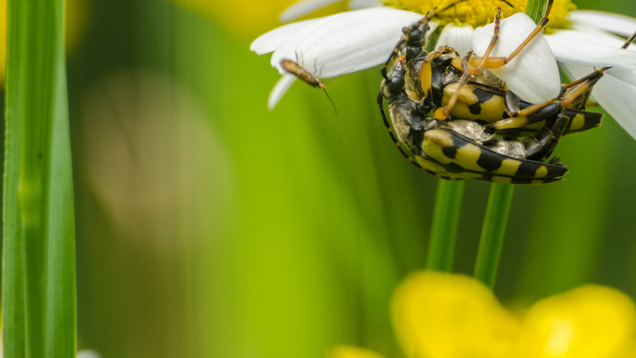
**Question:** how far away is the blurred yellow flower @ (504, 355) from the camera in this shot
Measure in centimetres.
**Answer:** Around 12.8cm.

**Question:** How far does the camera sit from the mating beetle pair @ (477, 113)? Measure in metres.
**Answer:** Around 0.123m.

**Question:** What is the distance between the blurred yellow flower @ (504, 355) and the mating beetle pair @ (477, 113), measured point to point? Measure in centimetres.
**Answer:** Around 2.0cm.

